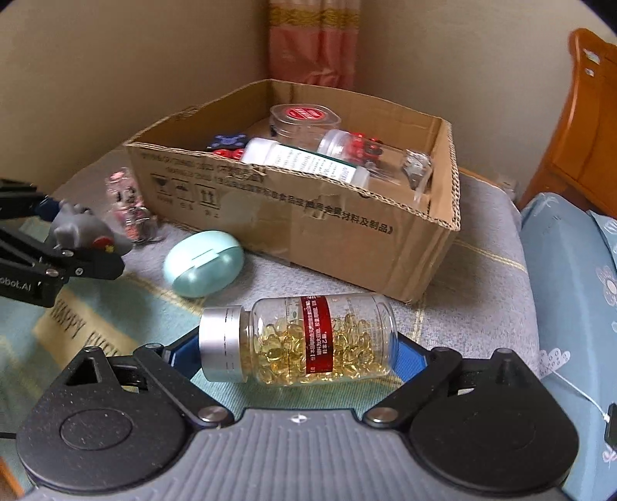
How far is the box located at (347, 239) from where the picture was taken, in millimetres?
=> The depth is 170 mm.
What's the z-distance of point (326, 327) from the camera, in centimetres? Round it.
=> Roughly 11 cm.
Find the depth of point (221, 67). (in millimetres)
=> That's 538 mm.
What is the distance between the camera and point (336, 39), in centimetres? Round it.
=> Somewhere near 55 cm.
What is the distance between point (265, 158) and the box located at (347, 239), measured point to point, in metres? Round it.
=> That's roughly 0.07 m.
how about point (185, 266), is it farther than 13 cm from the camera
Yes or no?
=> Yes
